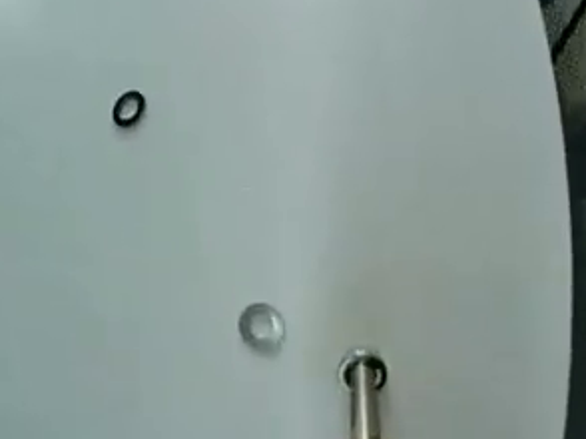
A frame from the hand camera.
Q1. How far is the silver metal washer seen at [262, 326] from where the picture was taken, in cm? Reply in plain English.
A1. It's about 17.7 cm away.

